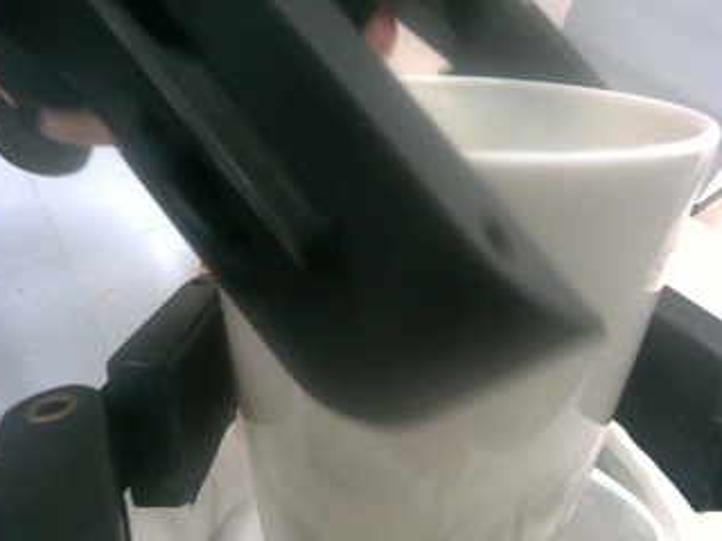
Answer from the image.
Pixel (x=111, y=260) nearer to the lens than pixel (x=75, y=413)?
(a) No
(b) Yes
-> a
Is pixel (x=219, y=118) nearer to the camera than pixel (x=637, y=82), or the other way round?
(a) pixel (x=637, y=82)
(b) pixel (x=219, y=118)
-> b
Along the camera's viewing axis, how much farther is pixel (x=147, y=269) than pixel (x=233, y=129)?
(a) 9 centimetres
(b) 23 centimetres
(c) 35 centimetres
(d) 15 centimetres
-> b
What's the depth to pixel (x=716, y=357)?
(a) 13 centimetres
(b) 3 centimetres
(c) 7 centimetres
(d) 24 centimetres
-> c
Determine the distance from pixel (x=716, y=357) to pixel (x=219, y=118).
(a) 8 centimetres
(b) 4 centimetres
(c) 14 centimetres
-> a
distance from pixel (x=111, y=260) to pixel (x=147, y=269)?
(a) 4 centimetres
(b) 2 centimetres
-> b
